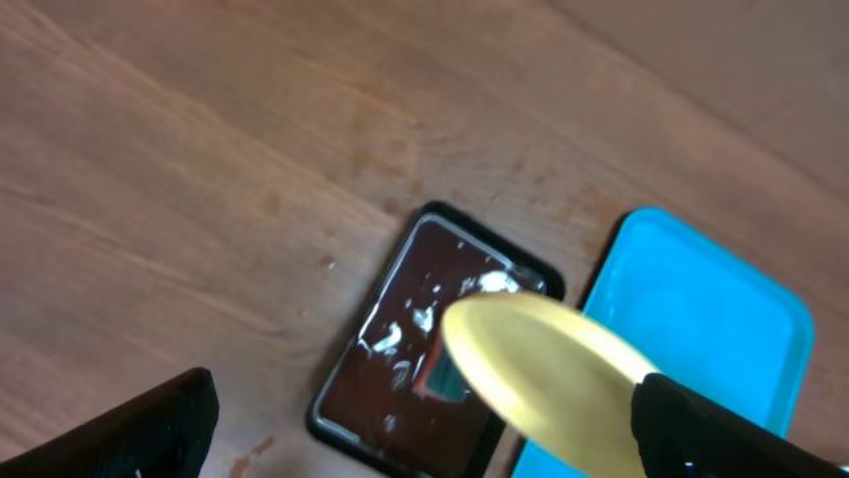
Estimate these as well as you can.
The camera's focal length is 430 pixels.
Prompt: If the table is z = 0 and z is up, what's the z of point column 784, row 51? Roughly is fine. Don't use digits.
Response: One hundred twenty millimetres.

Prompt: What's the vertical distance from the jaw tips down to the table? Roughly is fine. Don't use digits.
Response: Three hundred eighty millimetres.

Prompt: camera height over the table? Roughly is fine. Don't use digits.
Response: Four hundred seventy-eight millimetres.

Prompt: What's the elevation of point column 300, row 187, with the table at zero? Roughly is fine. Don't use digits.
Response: Zero millimetres.

